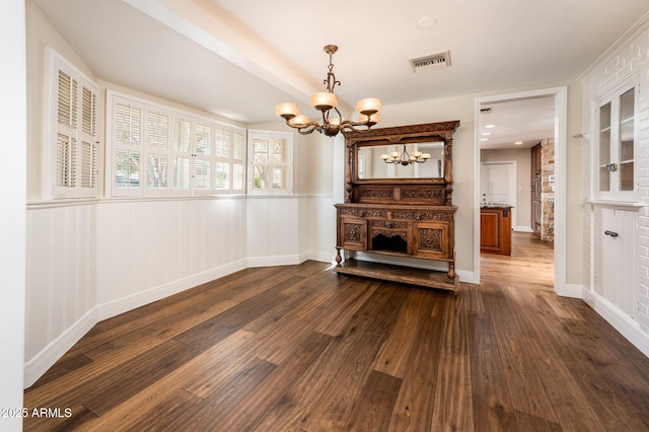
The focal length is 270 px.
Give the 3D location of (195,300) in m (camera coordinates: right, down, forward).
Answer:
(-1.48, 0.97, 3.11)

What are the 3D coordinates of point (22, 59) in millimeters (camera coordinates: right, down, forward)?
(-923, -479, 832)

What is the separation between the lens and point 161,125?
3.23m

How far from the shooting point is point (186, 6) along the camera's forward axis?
1.81 metres

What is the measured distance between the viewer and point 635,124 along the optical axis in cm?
229

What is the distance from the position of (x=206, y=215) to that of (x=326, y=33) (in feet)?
8.91

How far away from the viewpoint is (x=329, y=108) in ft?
7.27

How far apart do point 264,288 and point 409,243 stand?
1972 millimetres

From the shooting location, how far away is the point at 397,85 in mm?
3363

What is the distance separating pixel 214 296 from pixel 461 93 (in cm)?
408

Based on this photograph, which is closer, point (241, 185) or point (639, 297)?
point (639, 297)

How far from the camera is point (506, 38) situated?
7.64 feet

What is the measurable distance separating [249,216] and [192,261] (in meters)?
1.20

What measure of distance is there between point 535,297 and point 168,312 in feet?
13.4

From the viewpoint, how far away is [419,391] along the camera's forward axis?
1.66m

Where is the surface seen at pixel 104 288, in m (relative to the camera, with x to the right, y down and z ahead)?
(-2.15, 0.71, 2.67)

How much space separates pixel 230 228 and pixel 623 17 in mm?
4614

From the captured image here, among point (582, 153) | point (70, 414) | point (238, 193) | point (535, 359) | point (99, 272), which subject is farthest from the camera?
point (238, 193)

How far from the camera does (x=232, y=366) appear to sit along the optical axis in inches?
75.4

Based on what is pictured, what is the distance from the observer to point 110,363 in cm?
194

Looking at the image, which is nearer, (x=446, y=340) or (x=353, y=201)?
(x=446, y=340)

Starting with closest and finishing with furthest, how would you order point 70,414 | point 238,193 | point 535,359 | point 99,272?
1. point 70,414
2. point 535,359
3. point 99,272
4. point 238,193

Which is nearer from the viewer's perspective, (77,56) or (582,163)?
(77,56)
